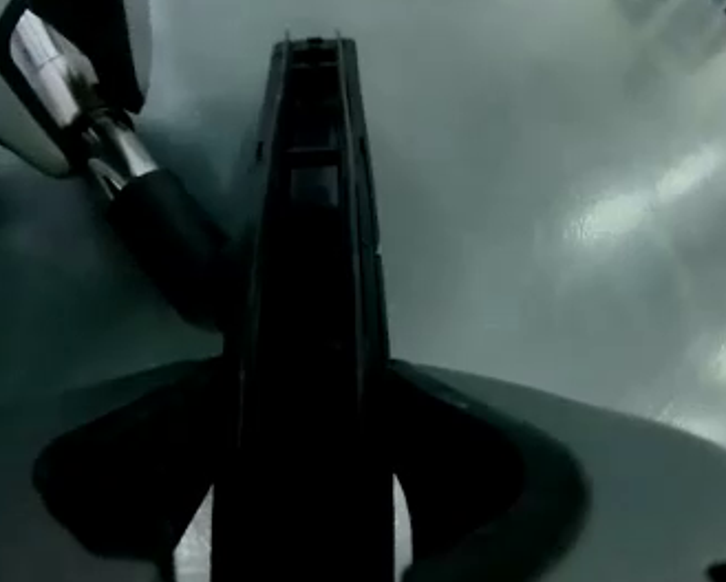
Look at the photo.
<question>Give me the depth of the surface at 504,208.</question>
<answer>Somewhere near 0.206 m.</answer>
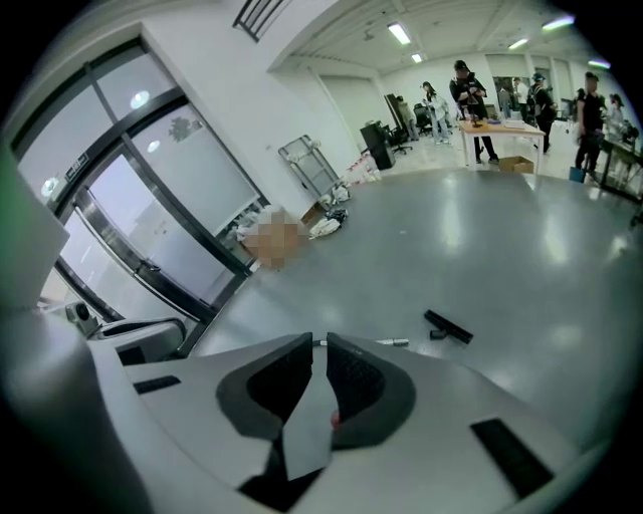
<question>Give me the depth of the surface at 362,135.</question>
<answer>Somewhere near 2.664 m.</answer>
